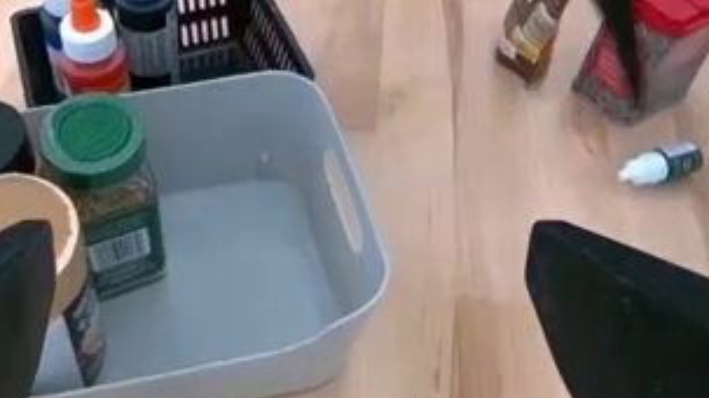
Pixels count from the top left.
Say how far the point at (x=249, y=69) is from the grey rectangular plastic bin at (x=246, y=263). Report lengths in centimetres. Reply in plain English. approx 14.3 centimeters
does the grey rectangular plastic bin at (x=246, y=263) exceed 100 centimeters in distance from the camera No
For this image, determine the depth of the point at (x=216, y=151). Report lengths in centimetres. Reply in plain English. Roughly 40.4 centimeters.
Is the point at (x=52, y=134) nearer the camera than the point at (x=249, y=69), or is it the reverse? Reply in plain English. the point at (x=52, y=134)
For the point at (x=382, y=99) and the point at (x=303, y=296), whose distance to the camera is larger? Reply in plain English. My answer is the point at (x=382, y=99).
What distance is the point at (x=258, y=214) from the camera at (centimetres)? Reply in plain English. Depth: 41.8 centimeters.
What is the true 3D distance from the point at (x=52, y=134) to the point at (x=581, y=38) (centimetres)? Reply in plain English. 37.8 centimeters
